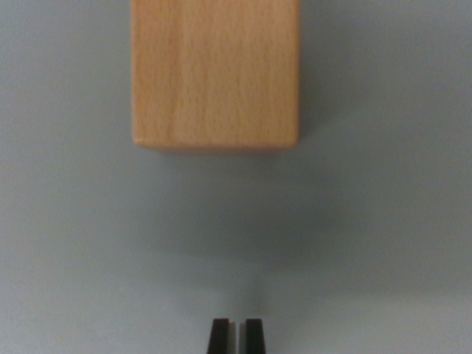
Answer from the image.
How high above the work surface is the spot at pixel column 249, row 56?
It's 4.4 centimetres up.
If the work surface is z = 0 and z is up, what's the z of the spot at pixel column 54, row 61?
It's 0.0 centimetres up.
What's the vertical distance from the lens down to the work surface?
It's 16.2 centimetres up.
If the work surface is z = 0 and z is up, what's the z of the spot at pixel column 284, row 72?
Its height is 4.4 centimetres.
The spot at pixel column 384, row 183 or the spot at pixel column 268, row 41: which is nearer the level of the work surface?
It's the spot at pixel column 384, row 183.
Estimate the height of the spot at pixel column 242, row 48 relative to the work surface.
Its height is 4.4 centimetres.
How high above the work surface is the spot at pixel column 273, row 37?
It's 4.4 centimetres up.
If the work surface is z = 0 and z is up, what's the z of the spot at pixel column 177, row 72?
It's 4.4 centimetres up.
